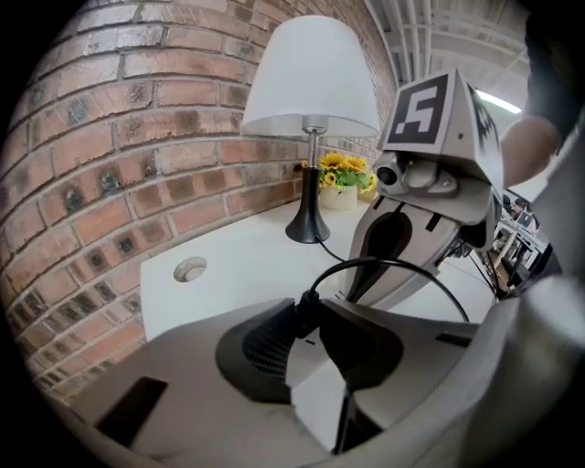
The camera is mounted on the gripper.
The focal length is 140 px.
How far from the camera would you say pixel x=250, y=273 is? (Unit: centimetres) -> ~18.6 centimetres
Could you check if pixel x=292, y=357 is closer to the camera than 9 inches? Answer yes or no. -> yes
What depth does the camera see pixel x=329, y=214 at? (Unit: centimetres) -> ~37.7 centimetres
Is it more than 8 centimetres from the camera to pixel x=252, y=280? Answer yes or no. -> yes
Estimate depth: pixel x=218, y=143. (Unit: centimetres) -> ~22.3 centimetres
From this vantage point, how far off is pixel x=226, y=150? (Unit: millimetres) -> ~241 millimetres
